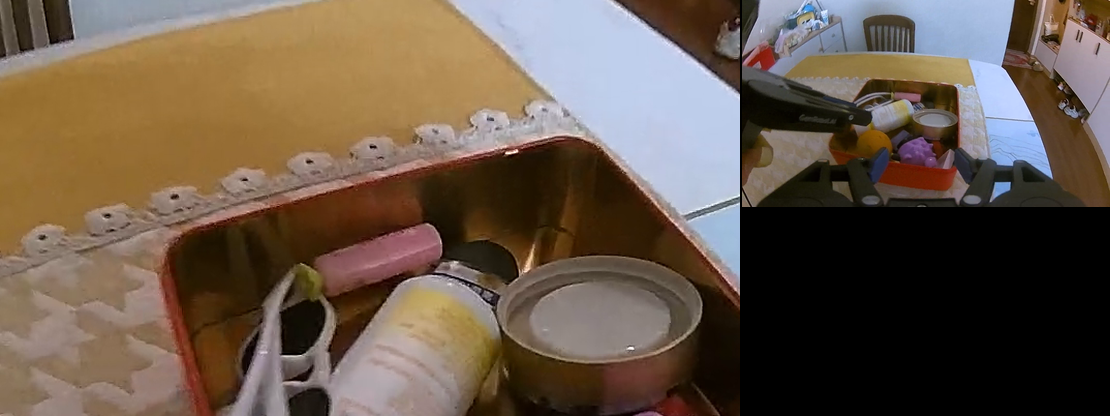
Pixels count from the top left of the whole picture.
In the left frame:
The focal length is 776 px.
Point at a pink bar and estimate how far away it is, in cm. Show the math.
Pixel: (377, 256)
Edges: (320, 276), (442, 242)
Size in pixels = √((442 - 320)² + (276 - 242)²) = 127 px
Actual size ≈ 5.2 cm
Distance from the camera = focal length · actual size / size in pixels = 776 · 5.2 / 127 = 31.8 cm
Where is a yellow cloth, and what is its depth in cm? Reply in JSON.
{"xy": [78, 138], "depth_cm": 38.5}
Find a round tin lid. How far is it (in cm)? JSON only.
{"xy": [599, 329], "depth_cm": 27.8}
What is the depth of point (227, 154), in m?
0.388
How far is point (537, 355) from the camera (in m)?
0.258
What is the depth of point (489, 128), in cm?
42.5
